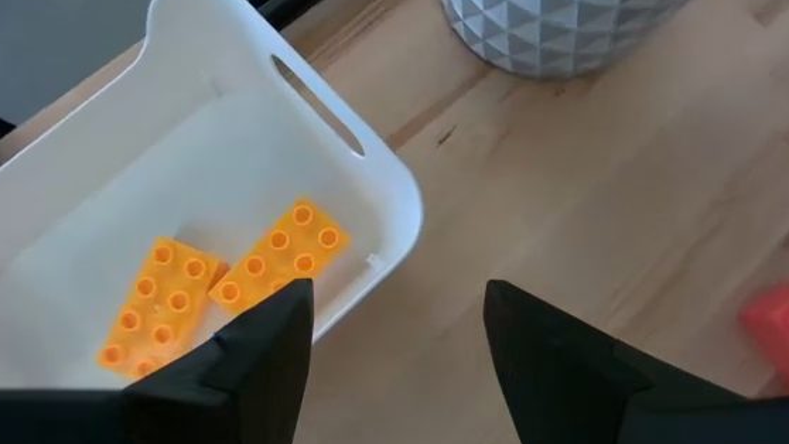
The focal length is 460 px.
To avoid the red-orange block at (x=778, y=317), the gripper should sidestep left.
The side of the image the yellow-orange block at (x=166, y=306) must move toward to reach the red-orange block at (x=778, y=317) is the right.
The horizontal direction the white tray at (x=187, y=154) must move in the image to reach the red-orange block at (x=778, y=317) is right.
